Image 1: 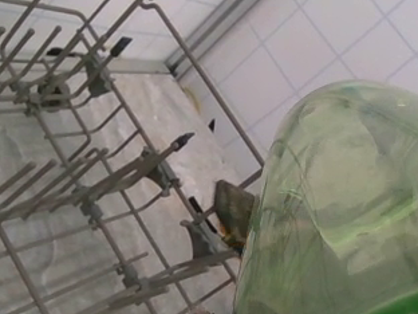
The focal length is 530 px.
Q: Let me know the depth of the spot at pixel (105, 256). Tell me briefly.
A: Roughly 46.4 cm.
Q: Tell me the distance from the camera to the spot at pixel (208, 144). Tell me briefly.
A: 73.4 cm, roughly.
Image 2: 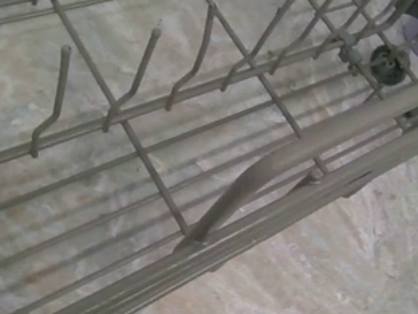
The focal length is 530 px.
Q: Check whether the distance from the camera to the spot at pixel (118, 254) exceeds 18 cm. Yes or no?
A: yes
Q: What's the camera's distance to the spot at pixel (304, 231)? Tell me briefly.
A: Roughly 36.3 cm from the viewpoint.
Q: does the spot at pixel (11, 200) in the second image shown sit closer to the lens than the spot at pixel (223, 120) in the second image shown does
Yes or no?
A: yes
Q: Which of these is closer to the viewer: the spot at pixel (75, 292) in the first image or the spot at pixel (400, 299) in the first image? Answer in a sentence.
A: The spot at pixel (400, 299) in the first image sits closer.
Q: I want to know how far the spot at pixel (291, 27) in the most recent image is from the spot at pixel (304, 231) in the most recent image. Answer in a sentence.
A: They're about 19.0 cm apart.
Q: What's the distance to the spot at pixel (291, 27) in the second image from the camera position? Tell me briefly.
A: Approximately 45.8 cm.
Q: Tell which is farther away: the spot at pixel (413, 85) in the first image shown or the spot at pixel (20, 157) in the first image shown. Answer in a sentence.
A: That would be the spot at pixel (413, 85) in the first image shown.
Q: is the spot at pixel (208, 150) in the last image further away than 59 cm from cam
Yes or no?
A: no
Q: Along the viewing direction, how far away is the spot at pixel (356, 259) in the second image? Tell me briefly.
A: Maybe 36.4 cm.
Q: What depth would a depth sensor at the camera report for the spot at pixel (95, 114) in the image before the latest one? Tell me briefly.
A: 58.7 cm from the camera.
